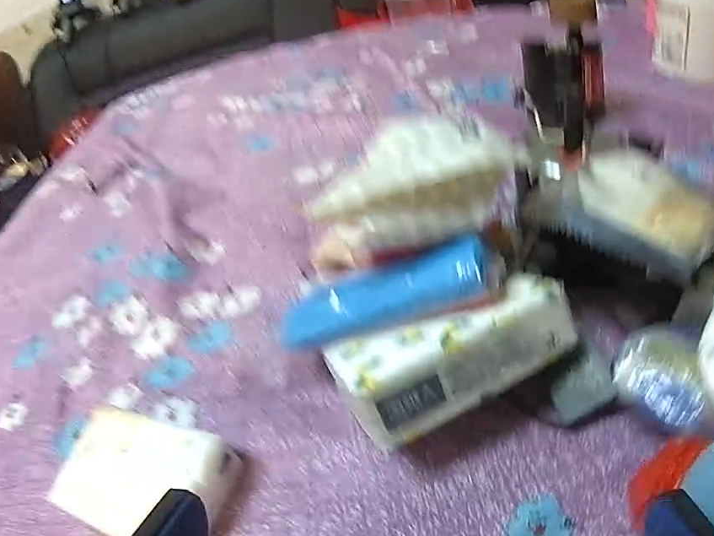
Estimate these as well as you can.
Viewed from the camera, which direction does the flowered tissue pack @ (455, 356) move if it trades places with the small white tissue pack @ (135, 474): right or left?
left
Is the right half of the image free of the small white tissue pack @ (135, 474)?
yes
